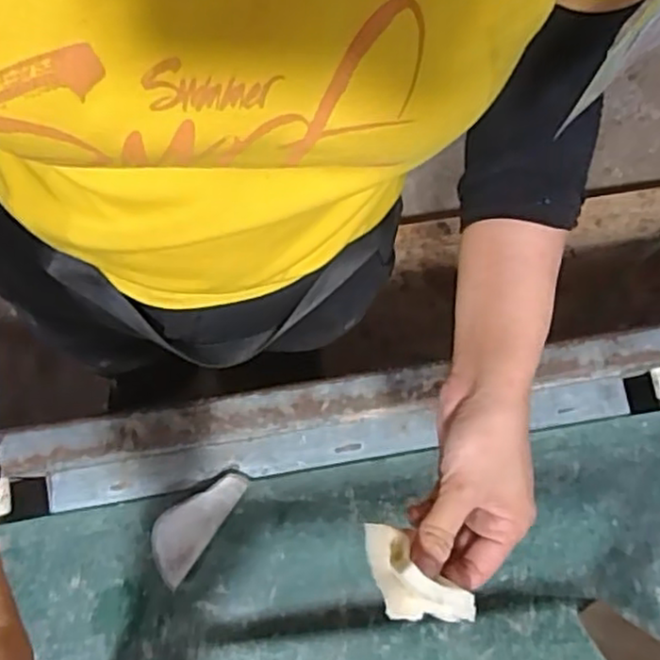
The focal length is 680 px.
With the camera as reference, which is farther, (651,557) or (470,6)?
(651,557)

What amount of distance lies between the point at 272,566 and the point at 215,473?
4.17 inches

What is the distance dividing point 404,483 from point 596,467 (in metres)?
0.201

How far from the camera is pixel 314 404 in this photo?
70.0 centimetres

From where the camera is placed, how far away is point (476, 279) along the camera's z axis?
423mm

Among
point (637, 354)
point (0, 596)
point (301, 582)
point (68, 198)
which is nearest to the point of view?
point (0, 596)

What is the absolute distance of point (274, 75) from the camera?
23.7 cm

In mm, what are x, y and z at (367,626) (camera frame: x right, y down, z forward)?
(36, 285, 658)

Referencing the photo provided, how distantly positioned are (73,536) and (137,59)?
54.8cm

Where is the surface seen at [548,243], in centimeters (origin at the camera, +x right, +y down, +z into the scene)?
(13.0, -5.1, 40.8)

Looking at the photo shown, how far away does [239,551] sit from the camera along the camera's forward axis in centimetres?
66.5

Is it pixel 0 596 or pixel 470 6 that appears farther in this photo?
pixel 0 596

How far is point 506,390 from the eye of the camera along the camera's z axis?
0.388 meters

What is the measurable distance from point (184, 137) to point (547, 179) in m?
0.250

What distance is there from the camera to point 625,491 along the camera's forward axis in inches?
27.40

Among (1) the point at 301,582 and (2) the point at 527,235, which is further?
(1) the point at 301,582

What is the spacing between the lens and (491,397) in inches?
15.28

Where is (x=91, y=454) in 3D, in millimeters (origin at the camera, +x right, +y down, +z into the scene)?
(-235, 123, 674)

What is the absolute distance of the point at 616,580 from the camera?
0.678m

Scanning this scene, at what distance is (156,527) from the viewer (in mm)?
657

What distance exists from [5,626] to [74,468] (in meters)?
0.385

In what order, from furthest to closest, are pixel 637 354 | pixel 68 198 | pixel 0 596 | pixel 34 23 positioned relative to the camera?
pixel 637 354 > pixel 68 198 > pixel 0 596 > pixel 34 23

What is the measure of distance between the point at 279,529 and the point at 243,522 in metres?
0.036
